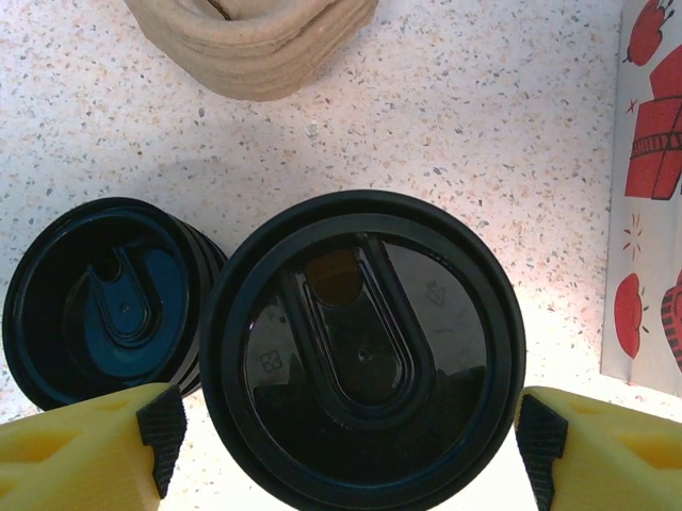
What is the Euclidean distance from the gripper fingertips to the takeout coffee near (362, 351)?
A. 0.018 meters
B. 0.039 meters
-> A.
